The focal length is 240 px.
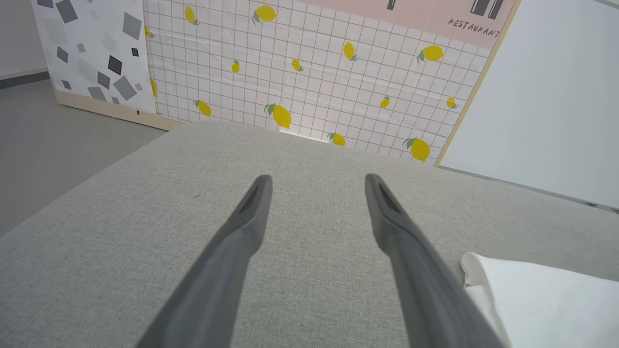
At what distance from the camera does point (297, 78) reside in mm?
908

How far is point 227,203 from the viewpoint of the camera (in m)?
0.292

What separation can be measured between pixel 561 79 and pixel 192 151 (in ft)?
4.422

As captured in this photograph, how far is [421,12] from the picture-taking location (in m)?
0.758

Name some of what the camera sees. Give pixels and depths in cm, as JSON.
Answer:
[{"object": "lemon-patterned wall panel", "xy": [314, 72], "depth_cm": 89.1}]

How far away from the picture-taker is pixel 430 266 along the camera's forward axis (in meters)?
0.067

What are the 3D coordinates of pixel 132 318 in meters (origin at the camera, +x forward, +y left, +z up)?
(0.178, 0.138, -0.120)

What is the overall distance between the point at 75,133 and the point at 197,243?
1.183 metres

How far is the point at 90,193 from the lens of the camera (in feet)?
0.914

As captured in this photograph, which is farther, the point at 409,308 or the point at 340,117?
the point at 340,117

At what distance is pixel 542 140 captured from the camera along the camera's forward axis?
3.394 feet

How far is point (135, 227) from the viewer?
0.246 metres

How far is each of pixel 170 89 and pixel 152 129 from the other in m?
0.248

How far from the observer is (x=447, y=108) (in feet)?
2.911

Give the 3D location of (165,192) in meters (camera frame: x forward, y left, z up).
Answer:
(0.297, 0.181, -0.034)

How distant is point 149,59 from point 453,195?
3.786 ft

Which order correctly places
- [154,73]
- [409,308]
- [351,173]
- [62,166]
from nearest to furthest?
[409,308] → [351,173] → [62,166] → [154,73]

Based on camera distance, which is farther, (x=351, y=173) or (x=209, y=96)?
(x=209, y=96)
